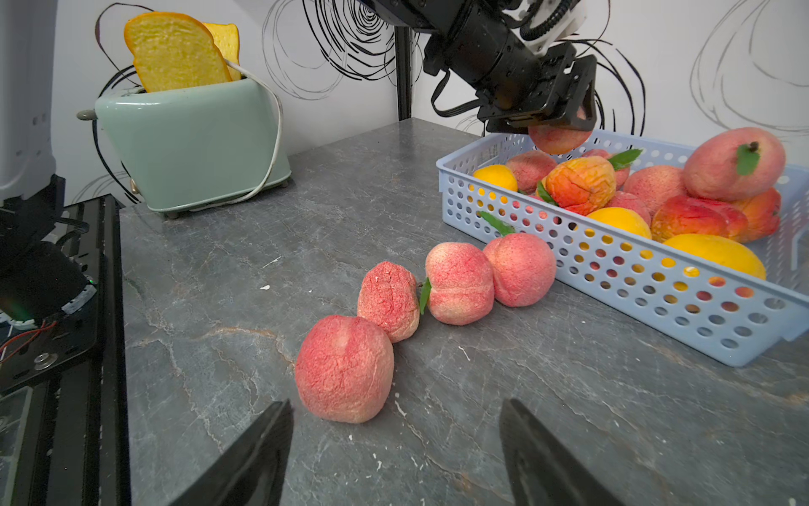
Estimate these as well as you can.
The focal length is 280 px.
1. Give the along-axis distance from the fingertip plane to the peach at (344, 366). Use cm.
7.3 centimeters
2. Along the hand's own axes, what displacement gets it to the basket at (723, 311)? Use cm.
right by 25.1 centimeters / down by 4.8 centimeters / forward by 11.5 centimeters
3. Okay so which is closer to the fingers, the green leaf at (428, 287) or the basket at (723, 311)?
the green leaf
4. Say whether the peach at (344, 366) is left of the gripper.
yes
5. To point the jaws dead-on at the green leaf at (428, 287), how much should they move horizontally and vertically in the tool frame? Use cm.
right by 2.8 centimeters / down by 5.6 centimeters
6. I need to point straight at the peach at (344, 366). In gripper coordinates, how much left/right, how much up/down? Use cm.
left by 3.6 centimeters / down by 5.9 centimeters
